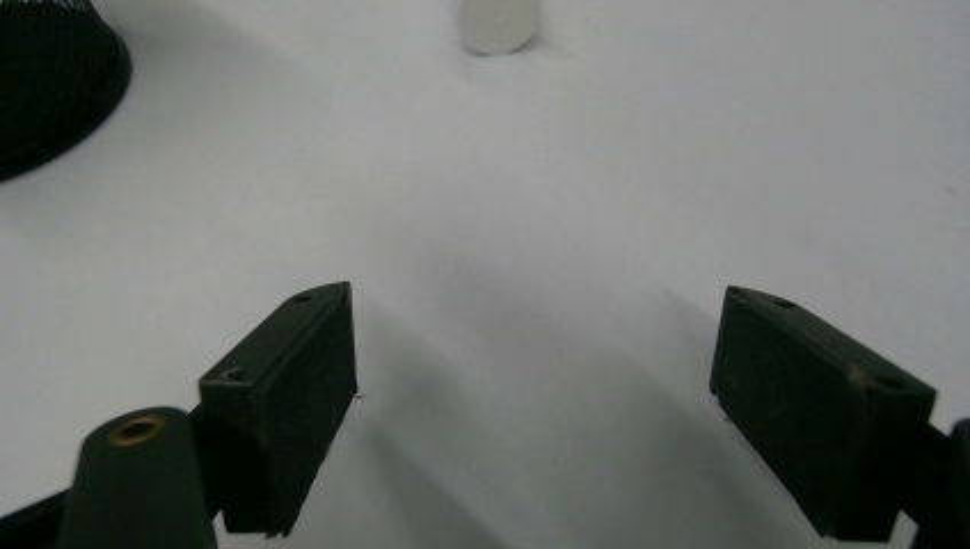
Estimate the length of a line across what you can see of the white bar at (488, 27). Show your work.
Physical size ≈ 2.6 cm
Opposite edges: (458, 27), (538, 27)
Size in the image = 538 - 458 = 80 px
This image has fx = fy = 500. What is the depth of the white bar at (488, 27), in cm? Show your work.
Distance from the camera = focal length × physical size / size in the image = 500 × 2.6 / 80 = 16.2 cm
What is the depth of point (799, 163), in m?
0.144
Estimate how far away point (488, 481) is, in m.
0.104
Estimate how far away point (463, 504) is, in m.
0.102
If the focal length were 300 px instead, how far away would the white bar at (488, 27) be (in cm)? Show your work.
Distance from the camera = focal length × physical size / size in the image = 300 × 2.6 / 80 = 9.8 cm
